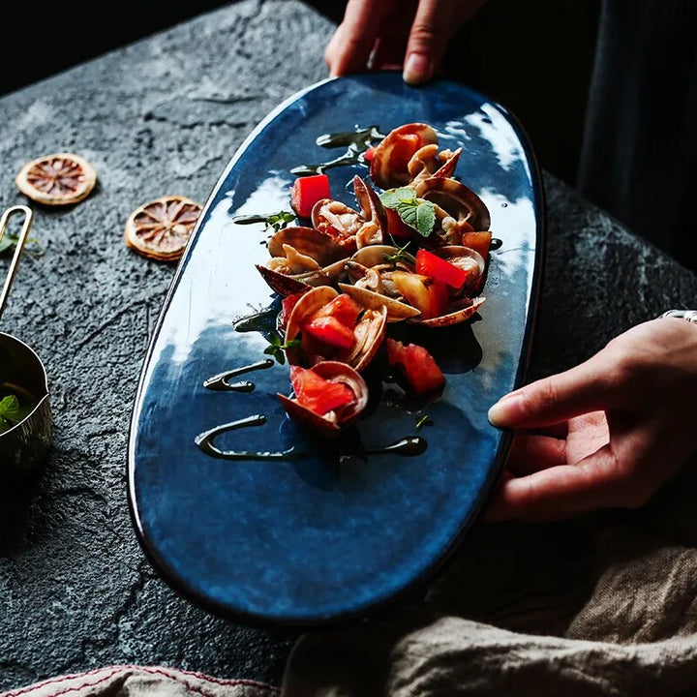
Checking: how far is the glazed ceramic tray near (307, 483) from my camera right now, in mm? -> 718 millimeters
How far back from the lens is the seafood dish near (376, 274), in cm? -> 79.2 centimeters
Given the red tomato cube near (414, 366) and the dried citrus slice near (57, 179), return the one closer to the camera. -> The red tomato cube
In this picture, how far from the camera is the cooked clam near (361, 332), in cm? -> 76.4 centimeters
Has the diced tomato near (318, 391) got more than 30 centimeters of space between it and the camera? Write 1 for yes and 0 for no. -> 1
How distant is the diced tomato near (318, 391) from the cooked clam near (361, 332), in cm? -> 4.7 centimeters
